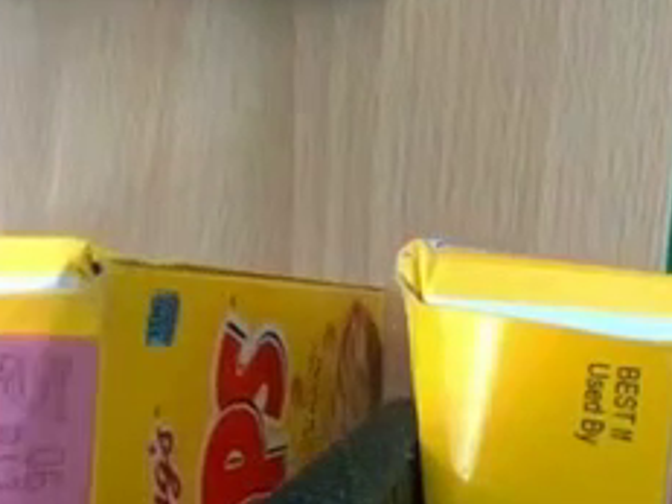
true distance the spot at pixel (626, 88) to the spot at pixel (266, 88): 0.084 m.
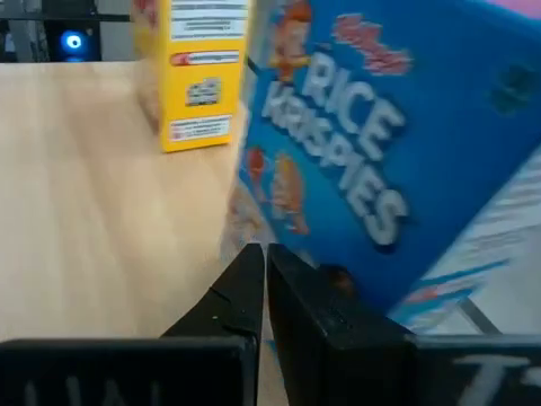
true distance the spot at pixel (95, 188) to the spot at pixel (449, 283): 0.158 m.
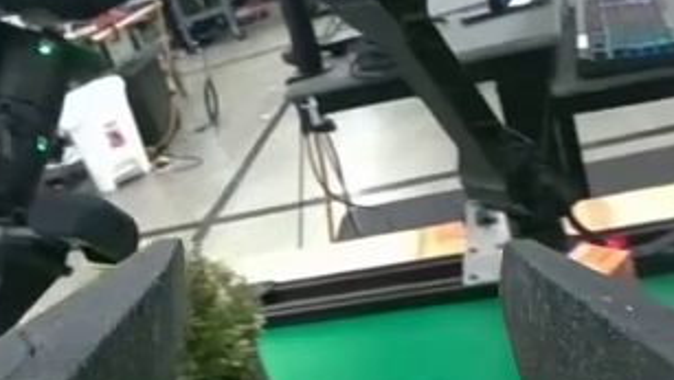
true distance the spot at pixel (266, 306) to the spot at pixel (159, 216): 2.832 m.
